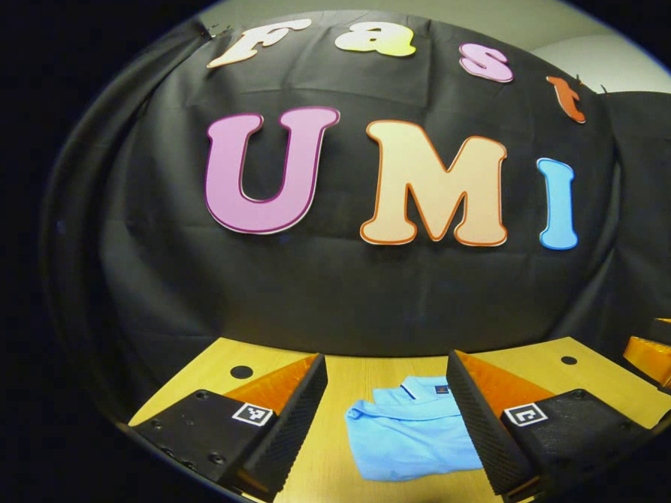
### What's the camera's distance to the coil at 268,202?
There isn't a coil in this view.

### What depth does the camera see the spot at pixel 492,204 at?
~43.9 centimetres.

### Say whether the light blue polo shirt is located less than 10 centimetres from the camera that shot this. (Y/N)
N.

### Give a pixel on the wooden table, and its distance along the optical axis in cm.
541,356, 39.7 centimetres

